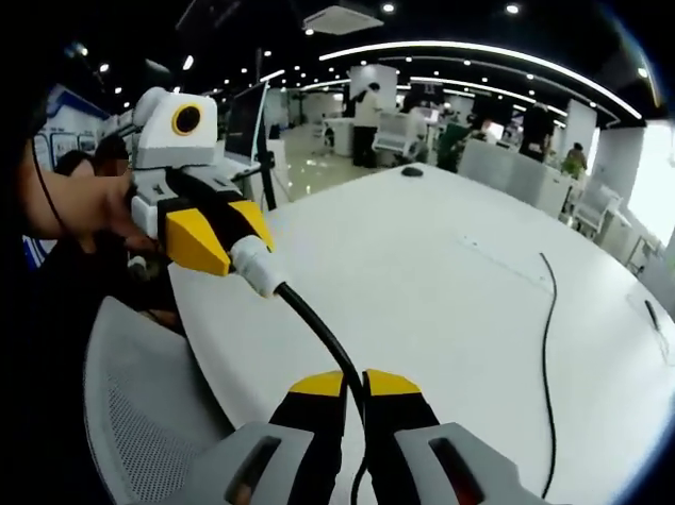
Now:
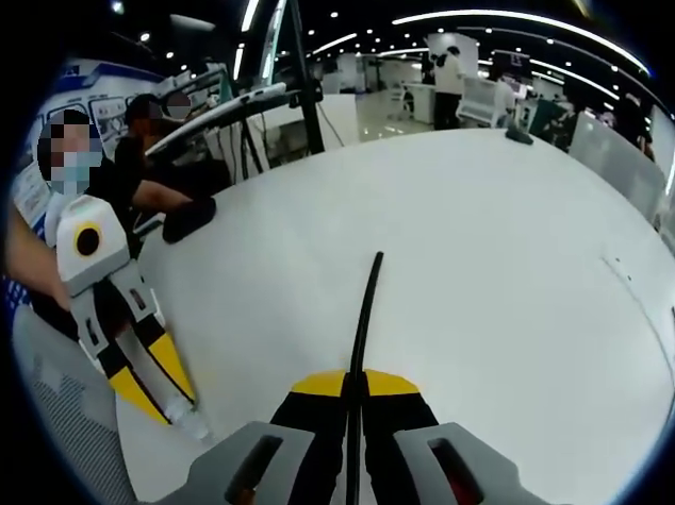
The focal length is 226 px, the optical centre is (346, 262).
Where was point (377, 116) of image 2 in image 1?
[301, 152]
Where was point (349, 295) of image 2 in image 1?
[317, 269]
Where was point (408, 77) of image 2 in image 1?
[329, 108]
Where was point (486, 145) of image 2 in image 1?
[383, 186]
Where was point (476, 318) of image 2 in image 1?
[367, 269]
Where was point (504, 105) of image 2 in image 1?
[415, 133]
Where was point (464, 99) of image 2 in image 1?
[379, 132]
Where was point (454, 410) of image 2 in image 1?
[364, 295]
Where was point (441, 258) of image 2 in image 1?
[351, 252]
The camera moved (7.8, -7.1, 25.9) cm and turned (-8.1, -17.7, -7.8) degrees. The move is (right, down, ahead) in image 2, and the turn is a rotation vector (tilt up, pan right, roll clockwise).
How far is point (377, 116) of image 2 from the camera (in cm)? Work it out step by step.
Match in image 1: (301, 152)
Lens distortion: too large to triangulate
Estimated depth ≈ 358.0 cm
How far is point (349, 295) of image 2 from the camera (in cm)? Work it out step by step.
Match in image 1: (317, 269)
Lens distortion: small
Corrected for the turn = (317, 269) rotated by (8.1, 17.7, 7.8) degrees = (389, 237)
Disparity in y = 237 − 295 = -58 px
Pixels from centre = 237 − 262 = -25 px
Depth = (focal length × move down − pixels from centre × move ahead) ÷ disparity = (226 × (-7.1) − (-25) × 25.9) ÷ (-58) = (-1604.6 − (-647.5)) ÷ (-58) = -957.1 ÷ (-58) = 16.5 cm
